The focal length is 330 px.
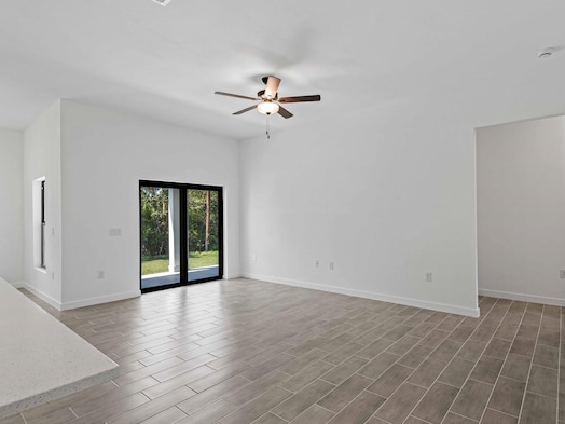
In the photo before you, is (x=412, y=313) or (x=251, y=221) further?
(x=251, y=221)

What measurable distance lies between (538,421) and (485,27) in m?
3.16

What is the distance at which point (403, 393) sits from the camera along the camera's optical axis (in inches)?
98.3

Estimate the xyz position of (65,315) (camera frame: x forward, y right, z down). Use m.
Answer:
(4.75, -2.98, 1.43)

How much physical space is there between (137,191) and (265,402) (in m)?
4.49

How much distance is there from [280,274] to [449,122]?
160 inches

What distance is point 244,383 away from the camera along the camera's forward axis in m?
2.71

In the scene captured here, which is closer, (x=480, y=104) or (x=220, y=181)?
(x=480, y=104)

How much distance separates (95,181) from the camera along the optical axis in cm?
536

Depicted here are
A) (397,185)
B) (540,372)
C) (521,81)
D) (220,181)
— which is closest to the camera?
(540,372)

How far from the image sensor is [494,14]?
9.00 ft

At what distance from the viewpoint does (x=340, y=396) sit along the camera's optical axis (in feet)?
8.12

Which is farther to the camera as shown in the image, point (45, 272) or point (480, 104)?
point (45, 272)

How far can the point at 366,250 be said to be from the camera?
5.37 m

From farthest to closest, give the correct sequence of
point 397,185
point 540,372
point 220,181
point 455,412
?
point 220,181 → point 397,185 → point 540,372 → point 455,412

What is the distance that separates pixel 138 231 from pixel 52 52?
9.97 feet

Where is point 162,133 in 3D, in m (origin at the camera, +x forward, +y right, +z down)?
(6.16, -2.16, -1.42)

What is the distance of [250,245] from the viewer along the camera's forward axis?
288 inches

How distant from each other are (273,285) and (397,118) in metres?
3.77

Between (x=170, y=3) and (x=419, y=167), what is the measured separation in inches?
146

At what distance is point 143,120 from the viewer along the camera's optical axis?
5.92 m

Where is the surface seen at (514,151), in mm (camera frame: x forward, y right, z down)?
(5118, 3688, -954)

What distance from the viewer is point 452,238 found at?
4472 millimetres
